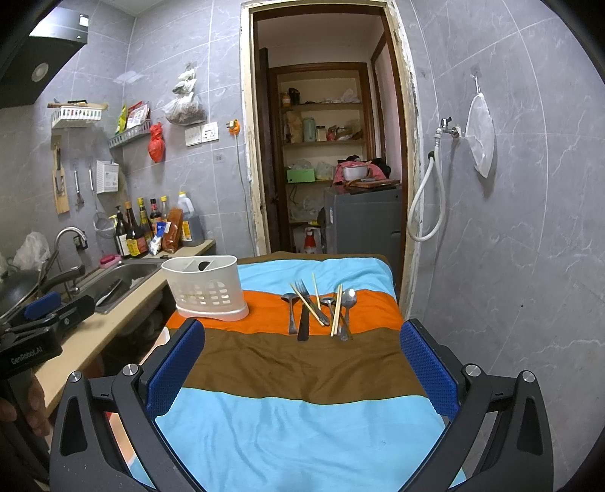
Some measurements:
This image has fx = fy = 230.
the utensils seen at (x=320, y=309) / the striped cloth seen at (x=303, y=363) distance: 16.7 cm.
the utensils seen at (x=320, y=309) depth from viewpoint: 49.9 cm.
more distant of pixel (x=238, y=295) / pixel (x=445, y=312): Pixel (x=445, y=312).
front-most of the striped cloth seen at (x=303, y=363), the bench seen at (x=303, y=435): The bench.
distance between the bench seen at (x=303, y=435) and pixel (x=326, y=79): 256.0 cm.
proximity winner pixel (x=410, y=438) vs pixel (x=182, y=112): Pixel (x=410, y=438).
